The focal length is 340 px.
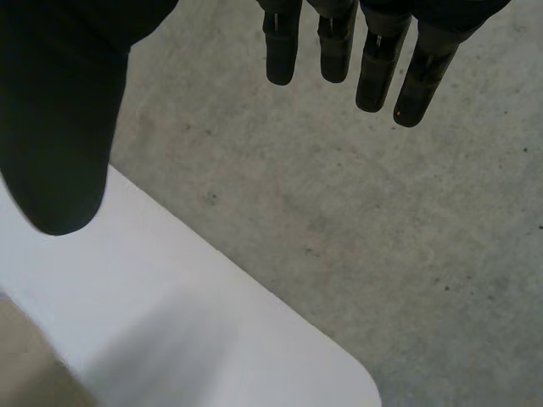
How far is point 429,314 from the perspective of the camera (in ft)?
1.971

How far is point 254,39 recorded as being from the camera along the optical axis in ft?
1.901

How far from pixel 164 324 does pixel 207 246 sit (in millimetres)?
249

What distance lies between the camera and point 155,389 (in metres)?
0.304

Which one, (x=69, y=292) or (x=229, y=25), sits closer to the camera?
(x=69, y=292)

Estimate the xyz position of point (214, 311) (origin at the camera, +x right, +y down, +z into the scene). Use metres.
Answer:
(-0.075, 0.153, 0.461)

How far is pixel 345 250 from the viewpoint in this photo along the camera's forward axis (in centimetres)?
60.7

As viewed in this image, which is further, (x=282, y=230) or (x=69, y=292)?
(x=282, y=230)

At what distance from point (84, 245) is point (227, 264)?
26.7cm

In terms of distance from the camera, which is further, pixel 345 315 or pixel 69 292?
pixel 345 315

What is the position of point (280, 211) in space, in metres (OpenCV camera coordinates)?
(0.022, 0.020, 0.615)

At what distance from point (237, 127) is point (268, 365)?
0.392 meters

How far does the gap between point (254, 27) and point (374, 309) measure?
1.799ft

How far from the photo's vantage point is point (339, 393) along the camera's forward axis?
49.0cm

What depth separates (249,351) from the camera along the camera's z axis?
43.6 cm

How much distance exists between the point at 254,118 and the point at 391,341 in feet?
1.580

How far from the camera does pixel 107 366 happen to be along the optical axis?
29.4cm

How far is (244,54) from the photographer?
1.921 ft

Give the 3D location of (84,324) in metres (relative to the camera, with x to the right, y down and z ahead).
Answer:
(-0.174, 0.117, 0.314)

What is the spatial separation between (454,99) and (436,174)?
0.410ft

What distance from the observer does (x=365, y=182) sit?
58.6 centimetres
